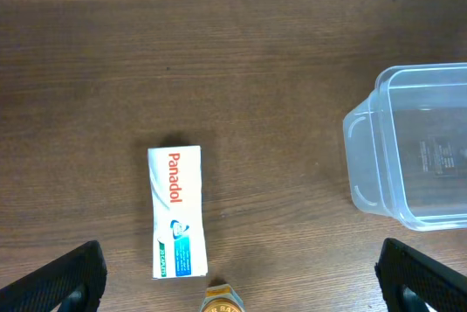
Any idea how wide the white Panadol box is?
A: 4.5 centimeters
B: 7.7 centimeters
A
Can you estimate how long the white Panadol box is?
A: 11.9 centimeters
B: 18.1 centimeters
A
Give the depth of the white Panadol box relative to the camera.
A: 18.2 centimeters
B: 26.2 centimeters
B
